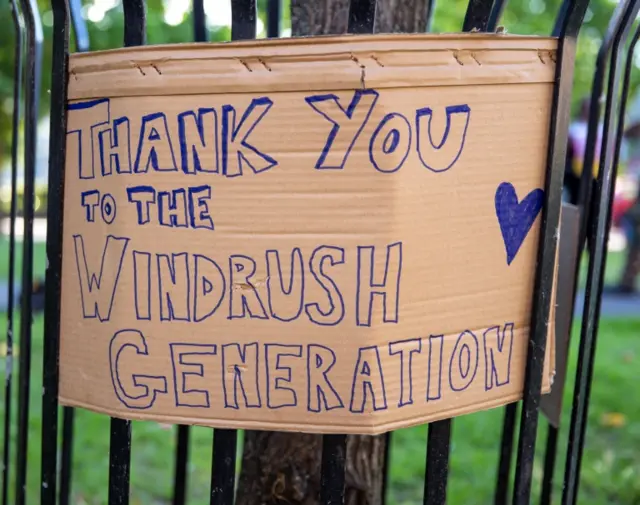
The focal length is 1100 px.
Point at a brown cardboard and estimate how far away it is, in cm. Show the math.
Location: (308, 215)
Edges: (64, 271), (540, 191)
Size in pixels = √((540 - 64)² + (271 - 191)²) = 483 px
Real size ≈ 57.0 cm
Distance from the camera = focal length · real size / size in pixels = 1100 · 57.0 / 483 = 129.8 cm
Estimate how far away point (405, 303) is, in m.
1.295
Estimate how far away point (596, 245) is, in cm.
148.0
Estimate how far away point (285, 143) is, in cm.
127.0
